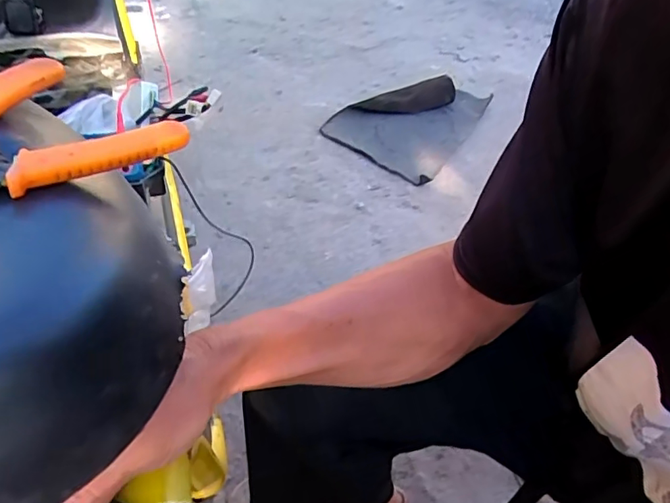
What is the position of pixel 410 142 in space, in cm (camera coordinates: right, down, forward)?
(20.6, -29.8, 142.3)

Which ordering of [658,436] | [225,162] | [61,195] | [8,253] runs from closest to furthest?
[8,253], [61,195], [658,436], [225,162]

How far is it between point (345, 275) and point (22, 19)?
726mm

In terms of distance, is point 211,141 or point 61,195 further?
point 211,141

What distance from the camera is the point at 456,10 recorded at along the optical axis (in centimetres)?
205.0

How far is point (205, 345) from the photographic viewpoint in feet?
1.03

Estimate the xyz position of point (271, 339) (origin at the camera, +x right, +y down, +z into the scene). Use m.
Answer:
(-0.041, 0.057, 0.339)

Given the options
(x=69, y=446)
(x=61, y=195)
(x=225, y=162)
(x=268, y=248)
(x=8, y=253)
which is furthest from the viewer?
(x=225, y=162)

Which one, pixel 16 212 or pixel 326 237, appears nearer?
pixel 16 212

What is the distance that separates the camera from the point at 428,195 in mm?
1322

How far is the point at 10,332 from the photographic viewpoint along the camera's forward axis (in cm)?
18.4

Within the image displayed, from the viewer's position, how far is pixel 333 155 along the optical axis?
138.7cm

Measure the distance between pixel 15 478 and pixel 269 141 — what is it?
1.29 m

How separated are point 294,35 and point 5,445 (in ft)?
6.11

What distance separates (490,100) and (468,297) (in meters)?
1.32

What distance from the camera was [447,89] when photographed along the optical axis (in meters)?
1.58

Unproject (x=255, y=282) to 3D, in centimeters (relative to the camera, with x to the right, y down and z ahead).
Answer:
(-16.6, 6.6, 109.0)

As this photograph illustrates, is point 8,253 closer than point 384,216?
Yes

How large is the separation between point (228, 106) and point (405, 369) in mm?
1227

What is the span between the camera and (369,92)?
1622mm

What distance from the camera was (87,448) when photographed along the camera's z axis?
7.26 inches

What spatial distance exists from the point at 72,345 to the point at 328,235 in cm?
101.4

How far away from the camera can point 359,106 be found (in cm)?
146.2
